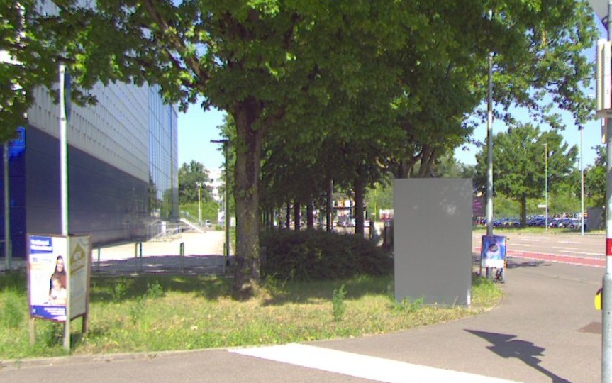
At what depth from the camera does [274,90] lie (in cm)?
1251

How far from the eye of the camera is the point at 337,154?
3185cm

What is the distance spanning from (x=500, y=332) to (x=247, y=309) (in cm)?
450

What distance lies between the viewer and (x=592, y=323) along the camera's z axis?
1075 centimetres

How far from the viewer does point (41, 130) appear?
28.0 meters

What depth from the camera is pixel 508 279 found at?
19948 mm

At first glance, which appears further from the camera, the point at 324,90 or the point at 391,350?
the point at 324,90

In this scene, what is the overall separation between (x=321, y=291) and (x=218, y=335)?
6633 mm

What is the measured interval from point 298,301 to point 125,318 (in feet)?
11.5

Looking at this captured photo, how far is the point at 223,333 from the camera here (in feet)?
29.7

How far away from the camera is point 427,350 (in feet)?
27.1

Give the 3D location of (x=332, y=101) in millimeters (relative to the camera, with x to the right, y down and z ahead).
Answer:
(582, -1863, 15353)

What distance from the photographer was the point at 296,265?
19191mm

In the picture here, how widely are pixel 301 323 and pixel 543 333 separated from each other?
339cm

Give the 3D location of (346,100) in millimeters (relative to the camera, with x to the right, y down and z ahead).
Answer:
(774, -1653, 13470)

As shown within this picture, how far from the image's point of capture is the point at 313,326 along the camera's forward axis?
991cm

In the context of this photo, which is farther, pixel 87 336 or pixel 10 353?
pixel 87 336

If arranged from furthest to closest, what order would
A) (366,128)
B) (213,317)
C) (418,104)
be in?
(418,104)
(366,128)
(213,317)

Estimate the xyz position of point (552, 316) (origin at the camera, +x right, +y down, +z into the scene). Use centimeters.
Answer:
(411, 200, 1149)

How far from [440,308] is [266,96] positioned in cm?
466

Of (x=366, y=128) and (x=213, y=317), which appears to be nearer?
(x=213, y=317)

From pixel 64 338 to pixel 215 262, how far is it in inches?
691

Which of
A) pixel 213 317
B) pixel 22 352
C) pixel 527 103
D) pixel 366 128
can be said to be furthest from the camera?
pixel 527 103
